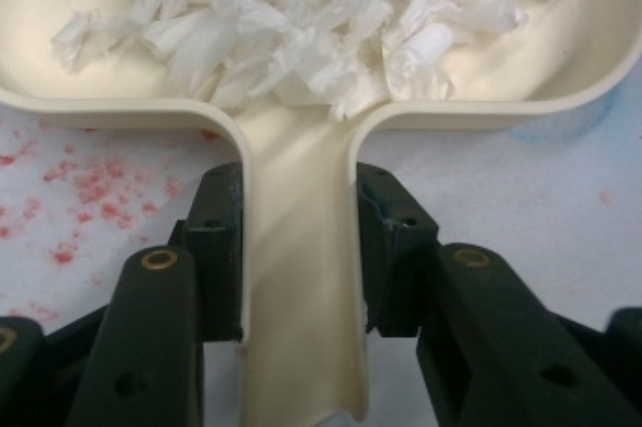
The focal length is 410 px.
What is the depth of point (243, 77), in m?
0.10
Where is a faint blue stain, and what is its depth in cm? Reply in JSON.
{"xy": [562, 127], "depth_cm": 11.6}
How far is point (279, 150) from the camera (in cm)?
10.2
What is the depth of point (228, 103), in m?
0.10
